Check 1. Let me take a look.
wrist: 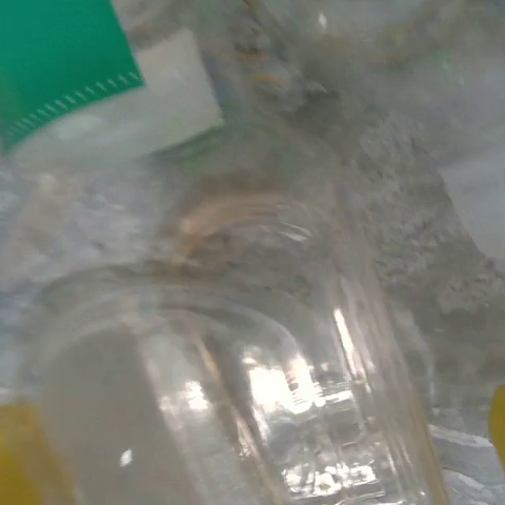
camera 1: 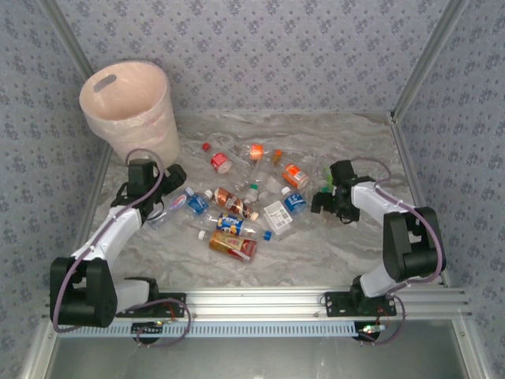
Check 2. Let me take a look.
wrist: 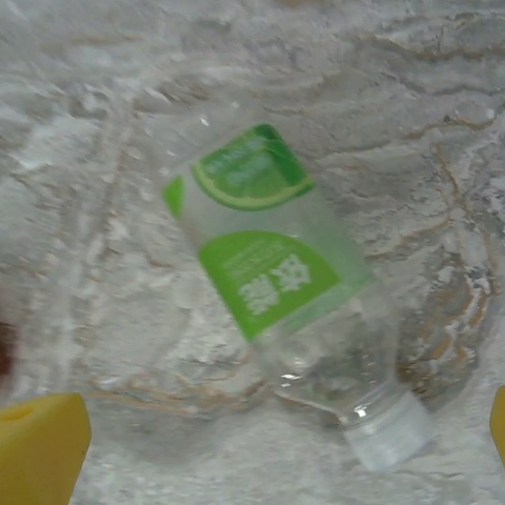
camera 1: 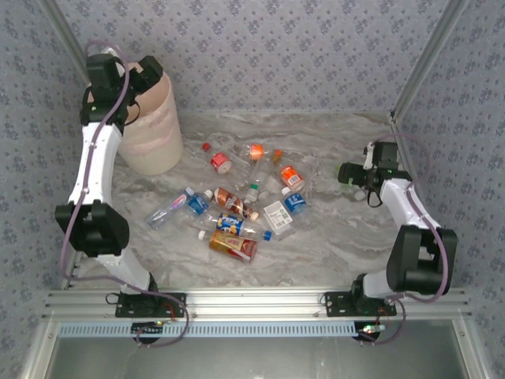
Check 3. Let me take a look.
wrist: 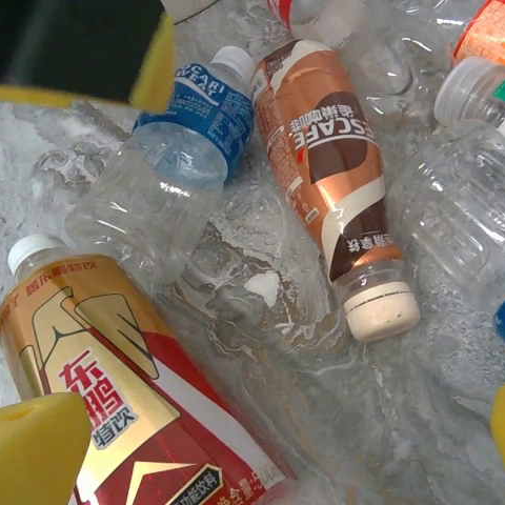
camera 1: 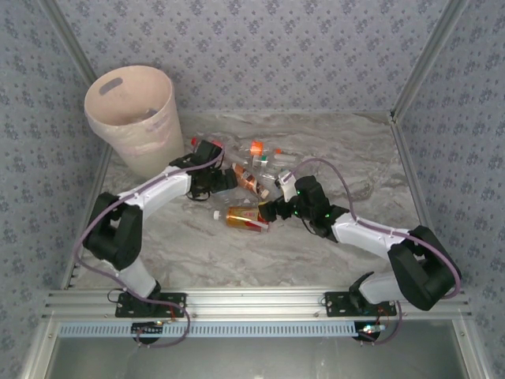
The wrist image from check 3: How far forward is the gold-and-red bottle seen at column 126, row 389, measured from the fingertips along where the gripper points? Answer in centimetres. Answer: 4 cm forward.
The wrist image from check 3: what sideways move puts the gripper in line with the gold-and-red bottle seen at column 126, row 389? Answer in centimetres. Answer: For the gold-and-red bottle seen at column 126, row 389: 6 cm to the left.
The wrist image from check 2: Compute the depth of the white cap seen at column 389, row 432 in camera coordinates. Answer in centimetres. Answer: Approximately 15 cm.
